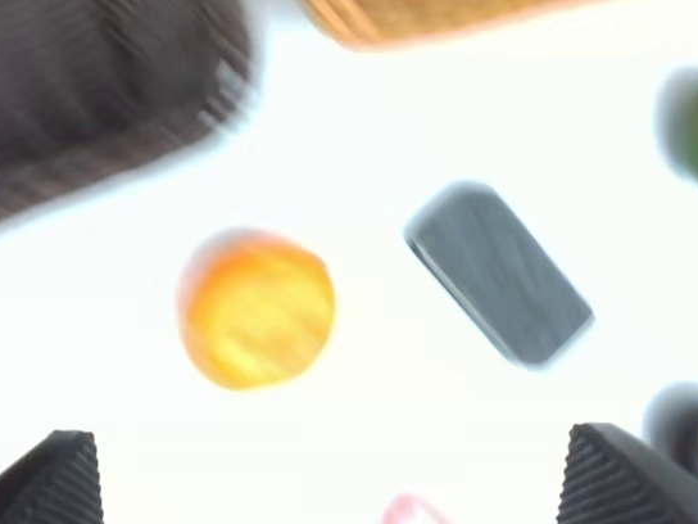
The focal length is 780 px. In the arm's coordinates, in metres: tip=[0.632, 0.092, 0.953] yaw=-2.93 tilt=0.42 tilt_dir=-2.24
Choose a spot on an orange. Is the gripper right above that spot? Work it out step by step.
Orange: at (257, 310)
Going straight down, the gripper lands at: (138, 260)
Gap right in the image ≈ 0.044 m
Gap up in the image ≈ -0.020 m
Image right, in the arm's axes = (cos(yaw), sin(yaw)) = (cos(-2.93), sin(-2.93)) = (-0.978, -0.210)
Image up, in the arm's axes = (-sin(yaw), cos(yaw)) = (0.210, -0.978)
Move = gap right × image right + gap up × image up = 0.044 × (-0.978, -0.210) + (-0.020) × (0.210, -0.978) = (-0.047, 0.010) m
New position = tip + move = (0.632, 0.092) + (-0.047, 0.010) = (0.585, 0.102) m
Distance to move = √((-0.047)² + 0.010²) = 0.048 m
Lined up (within 0.02 m)? 0.048 ≥ 0.02, so no
